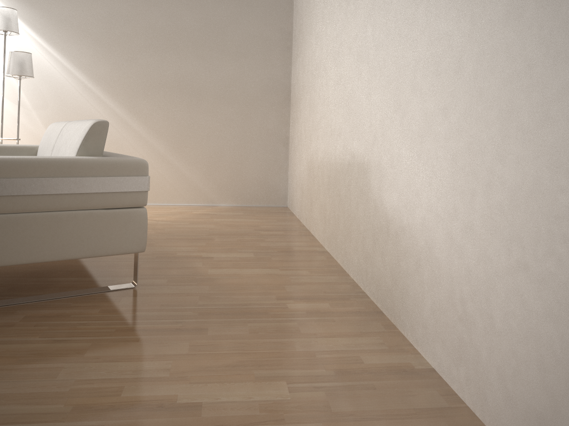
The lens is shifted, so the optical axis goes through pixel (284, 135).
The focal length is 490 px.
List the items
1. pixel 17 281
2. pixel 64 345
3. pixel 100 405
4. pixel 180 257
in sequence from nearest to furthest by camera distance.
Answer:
pixel 100 405 < pixel 64 345 < pixel 17 281 < pixel 180 257

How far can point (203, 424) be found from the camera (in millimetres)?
1150

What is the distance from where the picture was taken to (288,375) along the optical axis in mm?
1394

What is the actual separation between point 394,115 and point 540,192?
2.94ft

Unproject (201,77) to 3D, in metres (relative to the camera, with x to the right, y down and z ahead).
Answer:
(-0.80, -0.56, 4.70)

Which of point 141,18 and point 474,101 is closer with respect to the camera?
point 474,101

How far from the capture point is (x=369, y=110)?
220 cm

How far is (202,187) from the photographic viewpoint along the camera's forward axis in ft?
15.4

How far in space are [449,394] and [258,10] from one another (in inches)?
158

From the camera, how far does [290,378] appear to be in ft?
4.52

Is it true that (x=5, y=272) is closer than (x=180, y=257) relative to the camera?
Yes

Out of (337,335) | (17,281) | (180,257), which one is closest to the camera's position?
(337,335)

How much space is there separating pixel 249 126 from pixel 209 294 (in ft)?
9.11

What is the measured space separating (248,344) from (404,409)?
22.0 inches

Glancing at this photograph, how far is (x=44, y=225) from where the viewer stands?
182 centimetres

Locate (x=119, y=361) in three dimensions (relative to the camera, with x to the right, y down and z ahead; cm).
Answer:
(-49, 68, 145)

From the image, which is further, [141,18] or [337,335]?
[141,18]

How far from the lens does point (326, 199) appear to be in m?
3.04

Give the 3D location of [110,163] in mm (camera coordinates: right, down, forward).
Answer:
(-695, 115, 1948)

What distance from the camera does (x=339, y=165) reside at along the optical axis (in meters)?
2.72

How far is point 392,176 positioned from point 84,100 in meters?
3.55

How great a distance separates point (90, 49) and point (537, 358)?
175 inches

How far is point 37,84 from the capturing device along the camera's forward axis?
14.8ft
